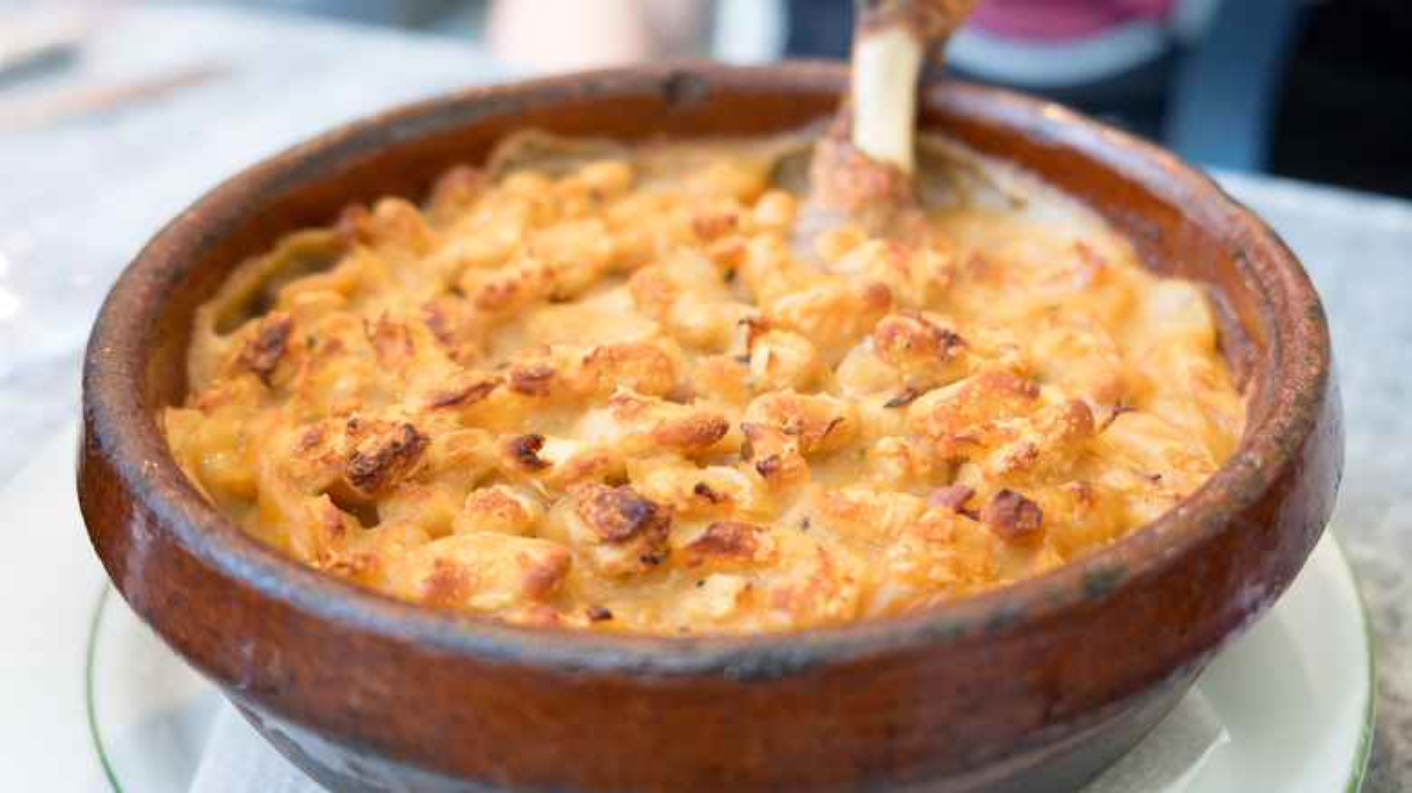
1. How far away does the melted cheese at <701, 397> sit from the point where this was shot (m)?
Close to 0.327 m.
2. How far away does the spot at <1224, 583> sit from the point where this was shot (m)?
Close to 0.272 m.
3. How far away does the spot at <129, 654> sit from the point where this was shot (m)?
Close to 0.333 m.
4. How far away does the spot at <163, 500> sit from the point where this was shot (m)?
Close to 0.277 m.
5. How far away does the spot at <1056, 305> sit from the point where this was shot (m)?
Close to 0.358 m.
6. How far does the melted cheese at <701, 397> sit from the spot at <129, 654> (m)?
Roughly 0.109 m.
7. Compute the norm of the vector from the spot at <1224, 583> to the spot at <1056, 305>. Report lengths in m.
Best guess: 0.096 m.
